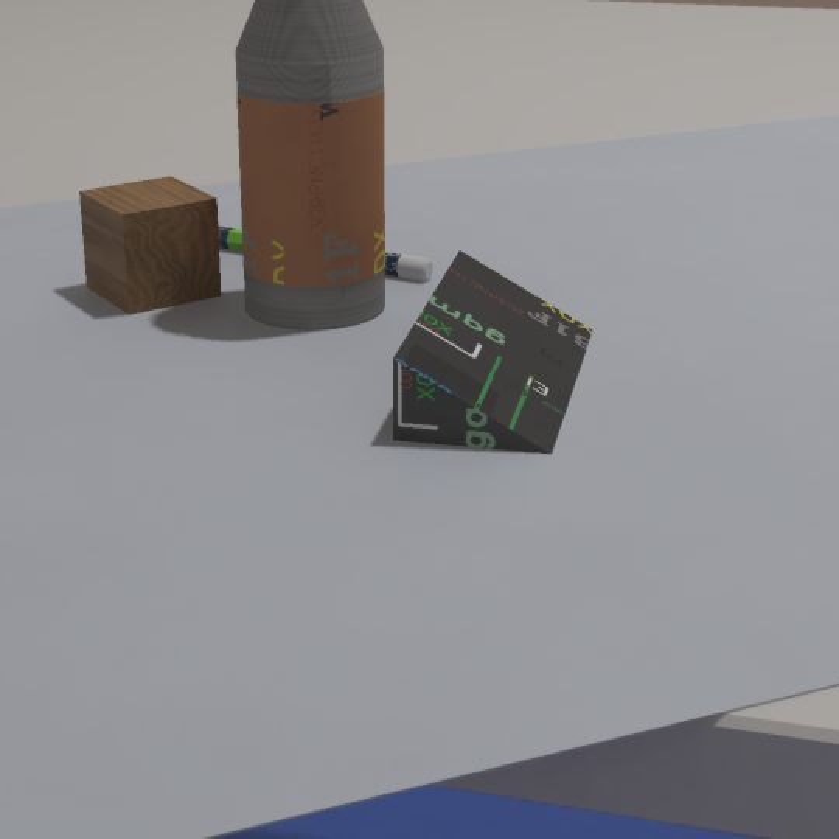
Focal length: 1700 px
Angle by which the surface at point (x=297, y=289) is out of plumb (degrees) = 1
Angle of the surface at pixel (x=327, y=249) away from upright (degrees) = 0
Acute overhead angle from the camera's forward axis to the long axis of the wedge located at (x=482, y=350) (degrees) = 12
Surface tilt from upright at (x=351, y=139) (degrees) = 0
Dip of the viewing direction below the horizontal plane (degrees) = 23
